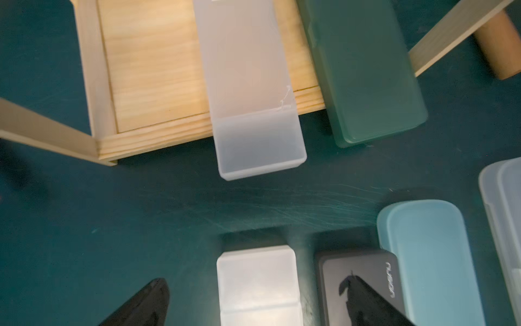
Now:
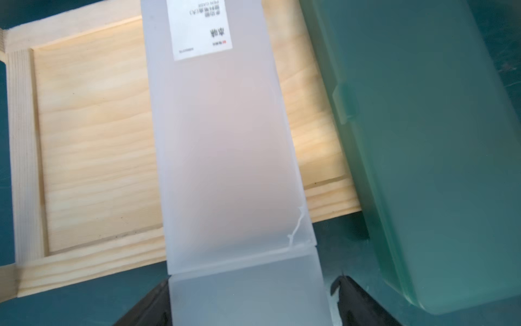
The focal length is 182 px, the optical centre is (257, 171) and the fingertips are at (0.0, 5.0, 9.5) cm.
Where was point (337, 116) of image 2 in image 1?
[311, 43]
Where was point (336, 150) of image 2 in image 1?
[310, 70]
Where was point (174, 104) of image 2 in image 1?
[211, 27]
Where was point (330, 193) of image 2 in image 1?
[306, 95]
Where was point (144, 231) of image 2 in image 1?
[186, 118]
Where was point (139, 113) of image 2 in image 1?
[178, 43]
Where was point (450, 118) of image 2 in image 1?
[373, 42]
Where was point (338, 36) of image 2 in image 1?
out of view
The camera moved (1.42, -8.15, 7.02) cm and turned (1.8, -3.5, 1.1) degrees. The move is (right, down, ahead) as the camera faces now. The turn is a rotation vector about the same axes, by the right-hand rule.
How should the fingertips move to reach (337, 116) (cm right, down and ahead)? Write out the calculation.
Match in image 1: (311, 43)
Lens distortion: small, but non-square pixels can throw off triangulation
Depth by eye ≈ 11.4 cm
Right of the camera ≈ 5.0 cm
Down from the camera ≈ -3.2 cm
From the fingertips = (right, down, depth) - fingertips = (5.0, -3.2, 11.4) - (0.0, 5.0, 9.5) = (5.0, -8.2, 1.9) cm
Is that point where the fingertips would close? no
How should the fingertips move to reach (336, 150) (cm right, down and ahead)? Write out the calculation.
Match in image 1: (310, 70)
Lens distortion: small, but non-square pixels can throw off triangulation
Depth by eye ≈ 12.1 cm
Right of the camera = (x - centre x) · depth / focal length = (336 - 257) · 12.1 / 182 = 5.3 cm
Down from the camera = (y - centre y) · depth / focal length = (150 - 171) · 12.1 / 182 = -1.4 cm
From the fingertips = (right, down, depth) - fingertips = (5.3, -1.4, 12.1) - (0.0, 5.0, 9.5) = (5.3, -6.4, 2.6) cm
Is that point where the fingertips would close? no
